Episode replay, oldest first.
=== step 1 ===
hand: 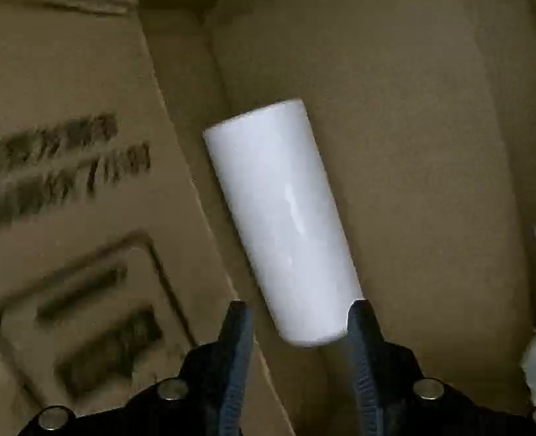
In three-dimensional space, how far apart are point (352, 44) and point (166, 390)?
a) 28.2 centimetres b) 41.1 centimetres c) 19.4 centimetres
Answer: c) 19.4 centimetres
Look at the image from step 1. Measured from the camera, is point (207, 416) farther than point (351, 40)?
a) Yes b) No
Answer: b) No
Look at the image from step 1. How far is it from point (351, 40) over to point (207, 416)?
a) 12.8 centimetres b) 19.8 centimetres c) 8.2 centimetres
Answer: b) 19.8 centimetres
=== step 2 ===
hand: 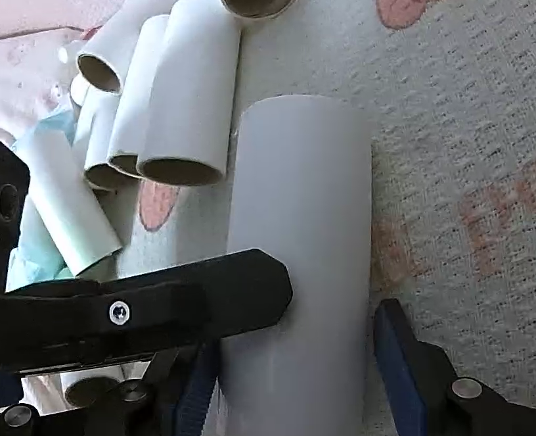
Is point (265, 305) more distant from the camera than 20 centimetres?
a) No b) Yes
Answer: a) No
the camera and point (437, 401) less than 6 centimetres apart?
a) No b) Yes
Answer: a) No
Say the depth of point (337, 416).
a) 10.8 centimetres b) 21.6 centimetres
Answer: a) 10.8 centimetres
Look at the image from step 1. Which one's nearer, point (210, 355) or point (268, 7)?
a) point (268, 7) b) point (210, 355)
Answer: b) point (210, 355)
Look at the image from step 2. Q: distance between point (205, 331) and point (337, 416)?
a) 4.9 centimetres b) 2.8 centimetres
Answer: a) 4.9 centimetres
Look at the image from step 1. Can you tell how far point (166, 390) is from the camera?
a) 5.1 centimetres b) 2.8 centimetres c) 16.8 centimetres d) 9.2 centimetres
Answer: d) 9.2 centimetres
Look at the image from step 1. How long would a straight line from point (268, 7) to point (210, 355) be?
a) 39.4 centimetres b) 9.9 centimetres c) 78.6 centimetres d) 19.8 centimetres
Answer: d) 19.8 centimetres
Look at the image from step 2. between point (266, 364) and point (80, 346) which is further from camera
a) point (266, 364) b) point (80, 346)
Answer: a) point (266, 364)
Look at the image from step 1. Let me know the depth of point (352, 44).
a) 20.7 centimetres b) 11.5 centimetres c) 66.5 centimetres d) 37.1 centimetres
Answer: a) 20.7 centimetres
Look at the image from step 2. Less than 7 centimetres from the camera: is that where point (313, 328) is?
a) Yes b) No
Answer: b) No
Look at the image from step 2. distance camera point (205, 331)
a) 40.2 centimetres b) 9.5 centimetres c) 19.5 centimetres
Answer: b) 9.5 centimetres
